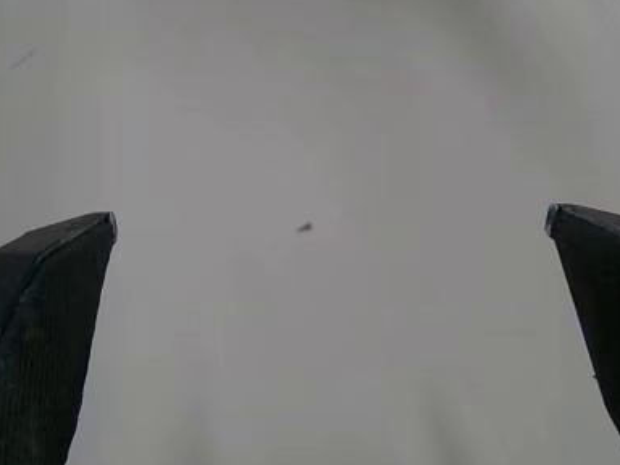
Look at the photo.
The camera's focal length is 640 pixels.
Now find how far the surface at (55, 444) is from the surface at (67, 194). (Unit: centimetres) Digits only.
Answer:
19.8
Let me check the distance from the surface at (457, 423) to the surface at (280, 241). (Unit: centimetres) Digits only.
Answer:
9.3
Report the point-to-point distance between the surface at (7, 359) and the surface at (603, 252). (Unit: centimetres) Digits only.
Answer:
7.6
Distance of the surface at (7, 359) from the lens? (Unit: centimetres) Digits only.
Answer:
6.4
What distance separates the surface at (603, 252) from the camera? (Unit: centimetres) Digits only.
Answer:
9.0
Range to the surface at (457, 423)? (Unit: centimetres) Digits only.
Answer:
23.0
